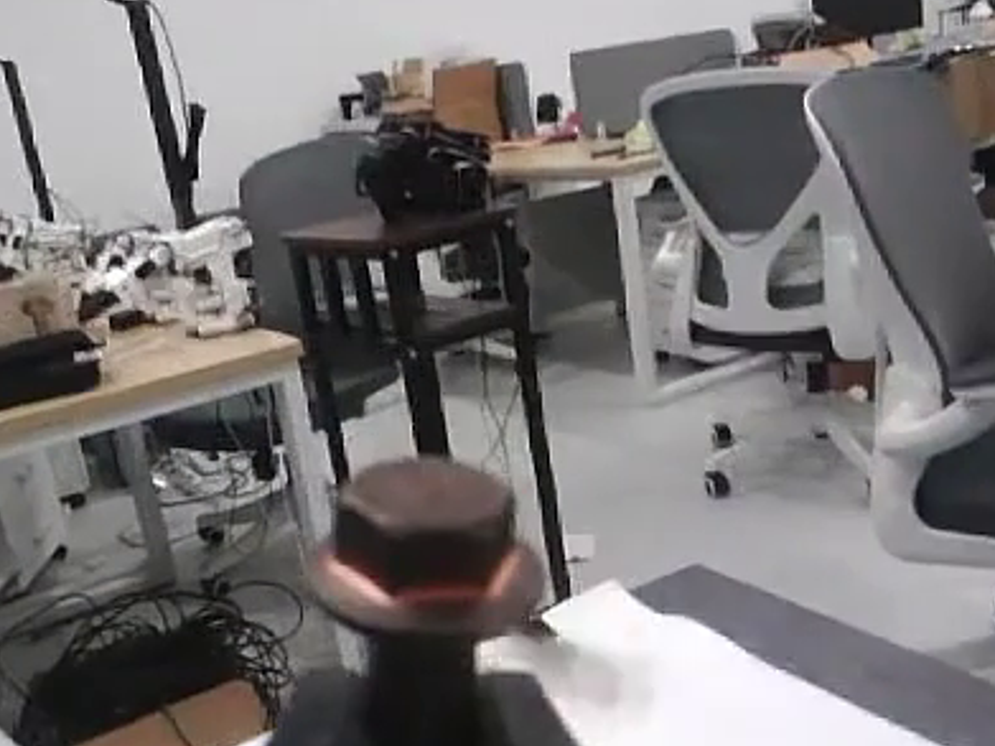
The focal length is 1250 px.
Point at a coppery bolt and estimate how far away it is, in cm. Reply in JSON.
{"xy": [428, 523], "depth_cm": 9.7}
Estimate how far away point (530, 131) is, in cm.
536.0
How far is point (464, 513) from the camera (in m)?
0.10
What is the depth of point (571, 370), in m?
4.40
